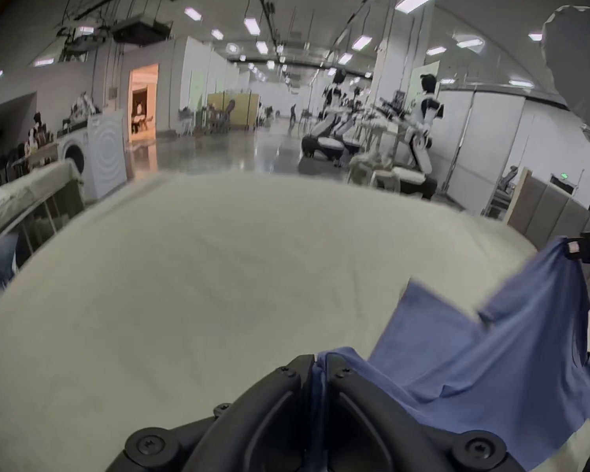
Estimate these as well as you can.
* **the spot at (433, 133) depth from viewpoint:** 131.5 inches.
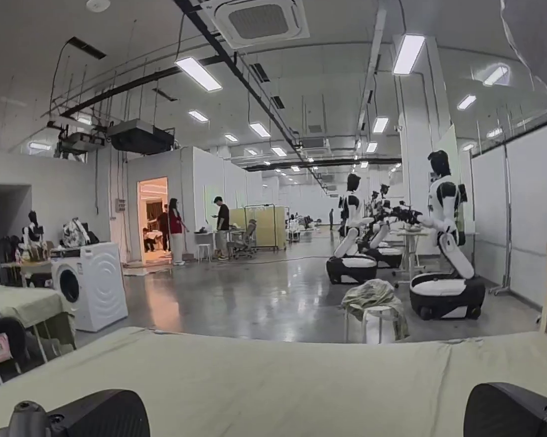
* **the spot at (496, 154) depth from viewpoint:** 109.3 inches.
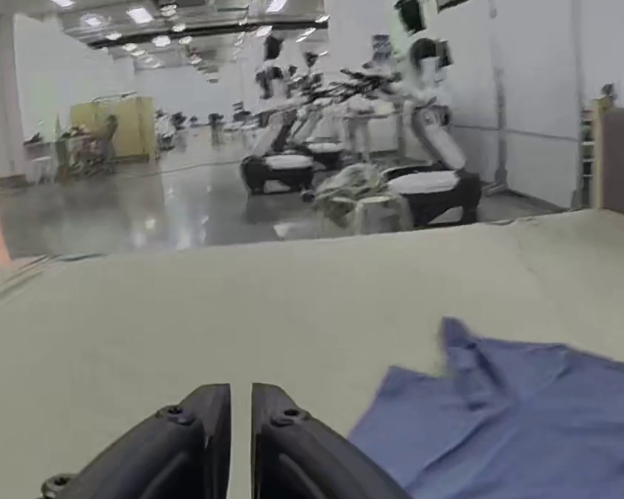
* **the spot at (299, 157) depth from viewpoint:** 159.8 inches.
